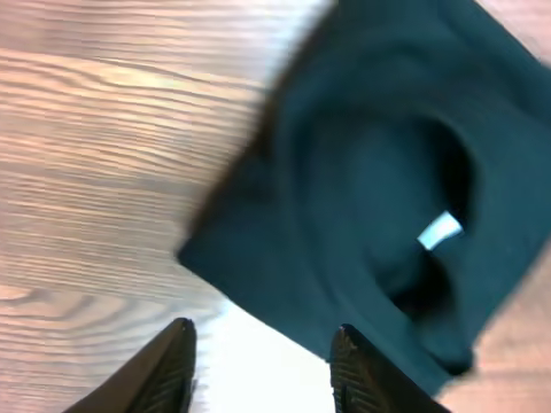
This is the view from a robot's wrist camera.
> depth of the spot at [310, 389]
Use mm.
291 mm
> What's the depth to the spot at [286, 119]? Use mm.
224 mm
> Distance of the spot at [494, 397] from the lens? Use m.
0.301 m
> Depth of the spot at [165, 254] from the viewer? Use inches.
10.3 in
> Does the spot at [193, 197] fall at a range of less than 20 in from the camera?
yes
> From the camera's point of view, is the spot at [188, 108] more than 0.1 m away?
yes
